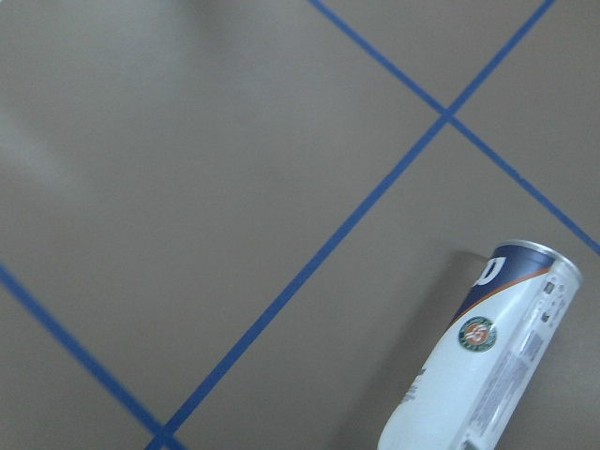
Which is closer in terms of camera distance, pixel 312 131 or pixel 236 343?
pixel 236 343

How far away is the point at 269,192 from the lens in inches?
15.54

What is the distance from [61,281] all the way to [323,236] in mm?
221

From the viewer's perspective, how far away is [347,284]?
38.2 cm

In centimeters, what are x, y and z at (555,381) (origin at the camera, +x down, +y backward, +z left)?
(13.6, -38.3, -22.5)

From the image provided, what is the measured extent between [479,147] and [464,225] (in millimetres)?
85

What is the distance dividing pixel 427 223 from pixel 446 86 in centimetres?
15.1

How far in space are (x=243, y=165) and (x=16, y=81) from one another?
0.715ft

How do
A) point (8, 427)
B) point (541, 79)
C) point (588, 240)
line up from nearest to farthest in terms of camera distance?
1. point (8, 427)
2. point (588, 240)
3. point (541, 79)

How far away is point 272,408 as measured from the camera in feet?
1.15

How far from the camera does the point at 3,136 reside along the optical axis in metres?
0.38

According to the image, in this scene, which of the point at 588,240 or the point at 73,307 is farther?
the point at 588,240

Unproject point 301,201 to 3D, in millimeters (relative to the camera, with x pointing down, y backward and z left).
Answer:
(-24, -397, -1)

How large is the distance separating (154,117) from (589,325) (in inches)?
17.48

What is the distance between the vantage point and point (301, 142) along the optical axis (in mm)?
412

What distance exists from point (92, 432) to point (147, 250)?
0.14 m

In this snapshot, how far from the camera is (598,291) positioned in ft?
1.34

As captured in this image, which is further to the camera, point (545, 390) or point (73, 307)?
point (545, 390)

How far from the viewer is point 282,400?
0.35 metres

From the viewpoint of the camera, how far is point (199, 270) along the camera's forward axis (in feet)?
1.21

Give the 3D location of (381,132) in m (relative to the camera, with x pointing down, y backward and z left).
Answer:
(-0.092, -0.425, -0.079)

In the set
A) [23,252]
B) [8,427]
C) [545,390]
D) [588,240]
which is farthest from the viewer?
[588,240]

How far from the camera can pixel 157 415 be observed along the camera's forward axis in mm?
337
